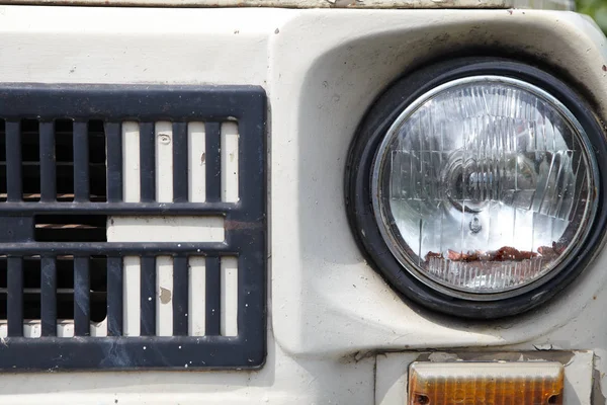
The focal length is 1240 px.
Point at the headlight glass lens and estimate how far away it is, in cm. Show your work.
Pixel: (484, 185)
Endpoints: (378, 222), (589, 149)
Size in the image = sqrt((589 - 378)^2 + (222 - 149)^2) = 223 px
Physical size: about 17.3 cm
Distance from the camera = focal length * physical size / size in the image = 1240 * 17.3 / 223 = 96.2 cm
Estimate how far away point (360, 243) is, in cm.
99.2
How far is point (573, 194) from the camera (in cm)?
96.9
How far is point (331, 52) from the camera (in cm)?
94.8
